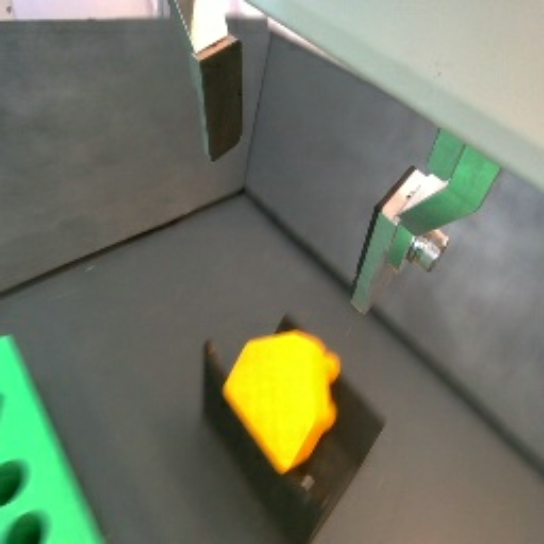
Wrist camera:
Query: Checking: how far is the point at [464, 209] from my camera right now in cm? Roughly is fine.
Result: 9 centimetres
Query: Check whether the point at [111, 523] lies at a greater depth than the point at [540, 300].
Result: No
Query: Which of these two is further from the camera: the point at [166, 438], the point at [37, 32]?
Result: The point at [37, 32]
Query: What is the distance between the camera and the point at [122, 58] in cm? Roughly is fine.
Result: 42 centimetres
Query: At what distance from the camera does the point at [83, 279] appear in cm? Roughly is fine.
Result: 38 centimetres
